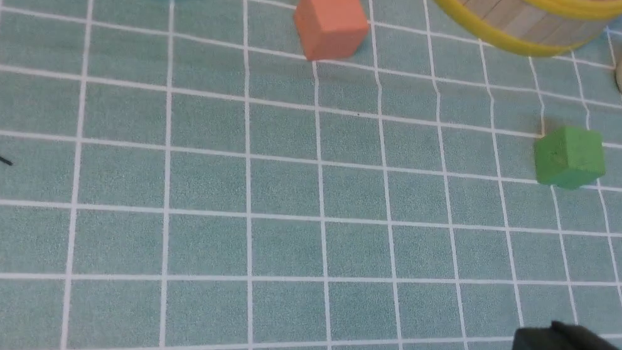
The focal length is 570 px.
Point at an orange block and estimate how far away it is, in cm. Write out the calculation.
Location: (330, 21)
Opposite edges: (296, 27), (368, 27)
Size in pixels = 368 - 296 = 72 px
Physical size: about 5.0 cm
Distance from the camera = focal length * physical size / size in pixels = 570 * 5.0 / 72 = 39.6 cm
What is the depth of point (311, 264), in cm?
34.9
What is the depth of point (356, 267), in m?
0.359
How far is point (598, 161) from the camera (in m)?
0.414
